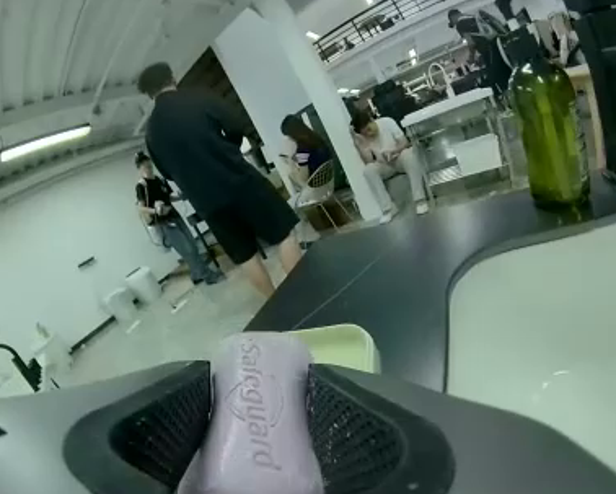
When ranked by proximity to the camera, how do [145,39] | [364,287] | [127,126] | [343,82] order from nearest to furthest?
[364,287]
[145,39]
[127,126]
[343,82]

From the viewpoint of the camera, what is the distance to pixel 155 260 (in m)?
3.930

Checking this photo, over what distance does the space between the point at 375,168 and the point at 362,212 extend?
45.8 centimetres

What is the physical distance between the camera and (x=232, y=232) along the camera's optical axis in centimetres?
137.7

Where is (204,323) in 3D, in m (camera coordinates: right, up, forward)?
(-0.865, -0.665, 1.927)

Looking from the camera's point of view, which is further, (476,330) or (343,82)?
(343,82)

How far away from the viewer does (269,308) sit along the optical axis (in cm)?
25.4

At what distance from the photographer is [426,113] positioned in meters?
1.713

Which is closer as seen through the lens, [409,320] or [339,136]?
[409,320]

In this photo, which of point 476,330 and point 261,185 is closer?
point 476,330

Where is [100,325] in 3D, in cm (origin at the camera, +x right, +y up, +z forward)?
(-318.9, -126.9, 291.9)

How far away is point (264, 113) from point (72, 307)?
392.9cm

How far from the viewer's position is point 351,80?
6.673 m

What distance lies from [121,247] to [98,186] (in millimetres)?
1168

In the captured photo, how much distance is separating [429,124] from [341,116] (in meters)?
0.759

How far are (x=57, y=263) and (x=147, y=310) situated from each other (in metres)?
1.721

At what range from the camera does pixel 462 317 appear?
150 millimetres

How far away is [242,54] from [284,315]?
3449 millimetres

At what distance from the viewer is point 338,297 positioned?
226 millimetres

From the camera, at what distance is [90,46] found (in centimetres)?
138.0

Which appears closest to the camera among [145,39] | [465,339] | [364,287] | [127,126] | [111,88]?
[465,339]

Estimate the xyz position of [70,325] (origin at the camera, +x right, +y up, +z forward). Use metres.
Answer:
(-3.455, -1.214, 2.544)

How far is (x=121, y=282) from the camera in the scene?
3354mm
